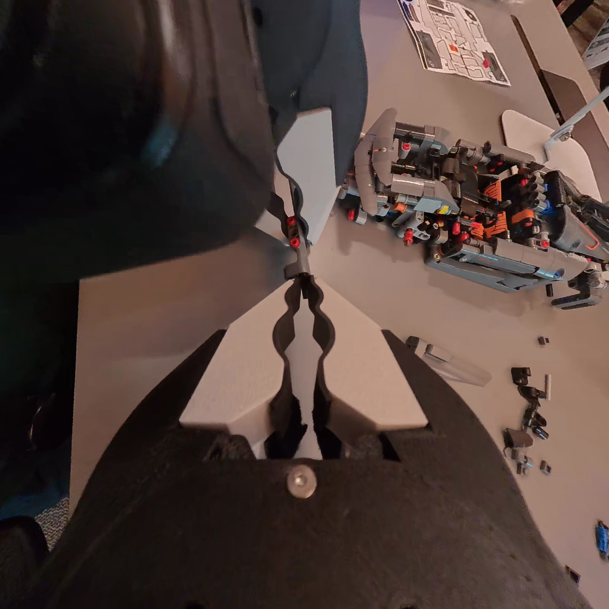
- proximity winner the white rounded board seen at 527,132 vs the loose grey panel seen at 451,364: loose grey panel
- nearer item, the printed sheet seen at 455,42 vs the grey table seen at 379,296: grey table
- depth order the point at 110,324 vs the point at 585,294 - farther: point at 585,294
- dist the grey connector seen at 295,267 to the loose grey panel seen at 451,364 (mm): 154
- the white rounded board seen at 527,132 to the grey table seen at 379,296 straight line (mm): 352
